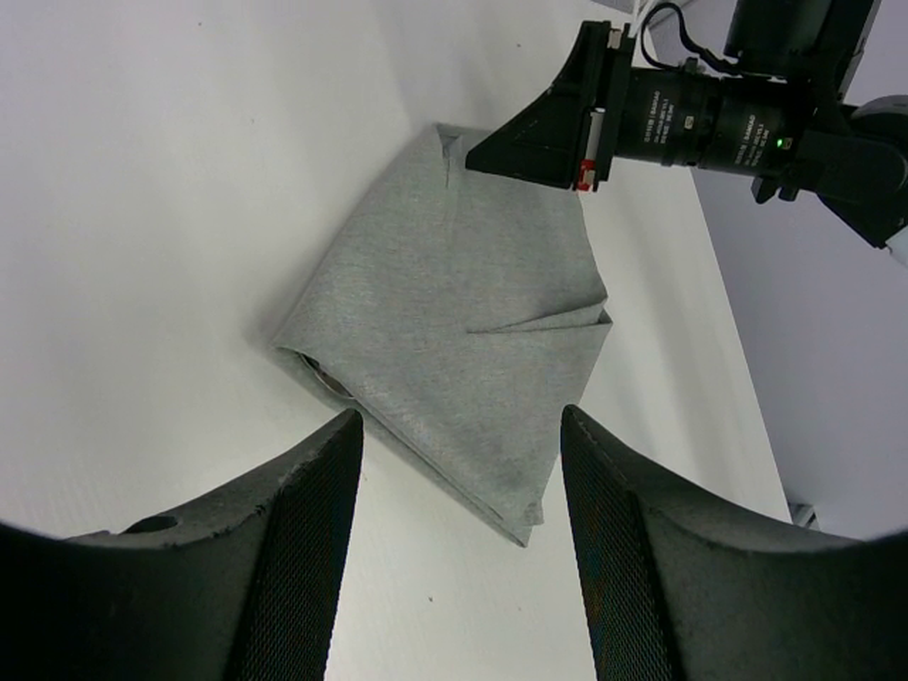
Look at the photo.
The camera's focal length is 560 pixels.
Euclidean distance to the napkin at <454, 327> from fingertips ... 26.7 cm.
